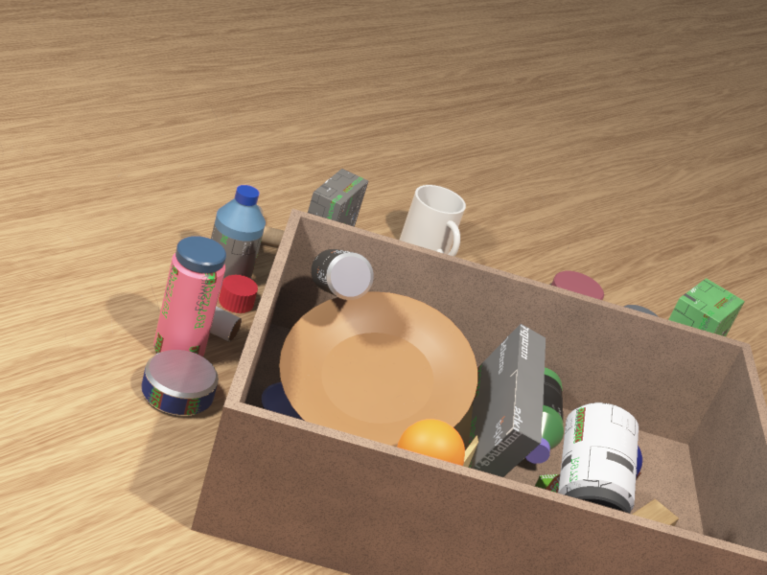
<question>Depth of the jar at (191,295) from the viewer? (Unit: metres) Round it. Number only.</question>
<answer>1.4</answer>
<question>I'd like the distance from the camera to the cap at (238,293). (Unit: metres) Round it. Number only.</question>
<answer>1.6</answer>
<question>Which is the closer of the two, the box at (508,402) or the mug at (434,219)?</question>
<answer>box</answer>
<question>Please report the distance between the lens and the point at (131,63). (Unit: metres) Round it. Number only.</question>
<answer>2.1</answer>
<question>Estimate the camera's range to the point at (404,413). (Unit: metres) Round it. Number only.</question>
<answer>1.4</answer>
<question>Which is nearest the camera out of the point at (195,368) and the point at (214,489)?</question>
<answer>point at (214,489)</answer>
